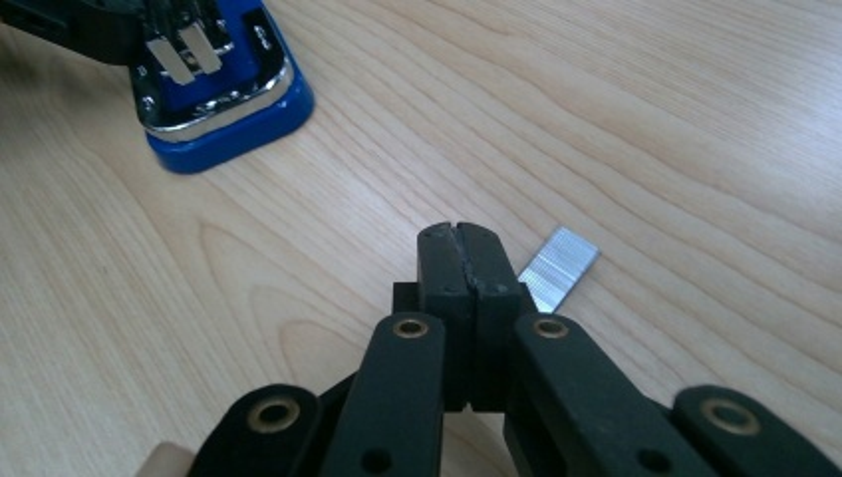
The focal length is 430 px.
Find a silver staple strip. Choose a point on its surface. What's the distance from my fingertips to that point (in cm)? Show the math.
Where the fingertips would meet: pixel (454, 263), depth ≈ 11.2 cm
Silver staple strip: pixel (564, 257), depth ≈ 11.7 cm
Ahead = object depth - fingertip depth = 11.7 - 11.2 = 0.5 cm
Right of the fingertips ≈ 3.0 cm
Down from the fingertips ≈ -0.1 cm
Distance = sqrt(ahead^2 + right^2 + down^2) = sqrt(0.5^2 + 3.0^2 + (-0.1)^2) = 3.0 cm
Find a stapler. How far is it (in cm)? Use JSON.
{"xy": [223, 94], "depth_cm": 14.0}
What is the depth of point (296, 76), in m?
0.151
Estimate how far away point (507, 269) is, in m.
0.079
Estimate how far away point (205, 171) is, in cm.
14.8
